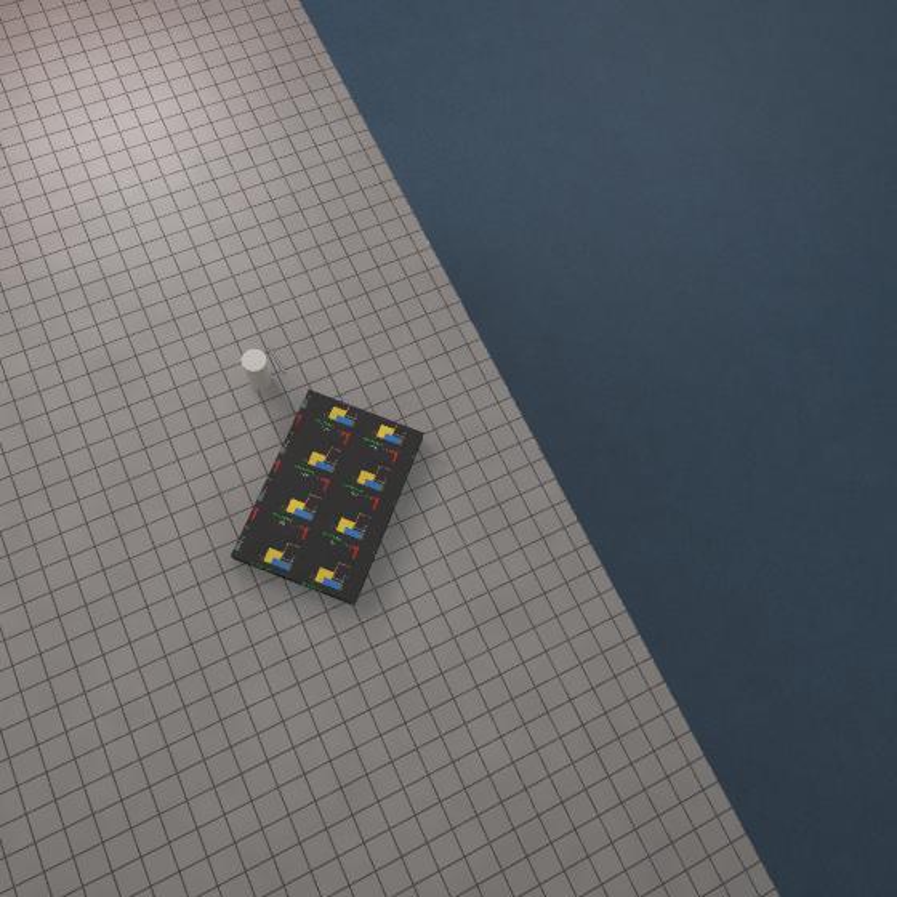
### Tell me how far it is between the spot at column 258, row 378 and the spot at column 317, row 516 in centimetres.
16 cm

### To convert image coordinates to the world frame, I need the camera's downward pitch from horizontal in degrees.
70 deg

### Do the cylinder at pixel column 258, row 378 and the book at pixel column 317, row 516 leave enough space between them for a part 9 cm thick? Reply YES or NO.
NO

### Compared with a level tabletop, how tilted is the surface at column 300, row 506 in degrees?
0 deg

